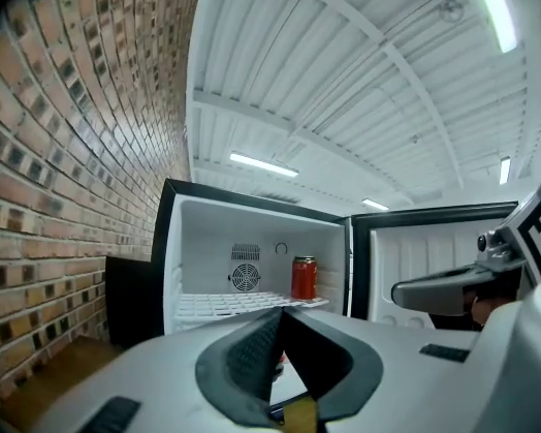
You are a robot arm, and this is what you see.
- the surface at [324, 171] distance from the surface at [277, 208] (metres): 2.93
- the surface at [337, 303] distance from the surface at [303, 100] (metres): 1.99
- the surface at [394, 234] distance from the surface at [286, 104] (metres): 1.93
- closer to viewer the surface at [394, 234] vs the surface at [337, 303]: surface at [394, 234]
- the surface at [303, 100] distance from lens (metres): 1.56
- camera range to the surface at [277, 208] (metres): 0.29
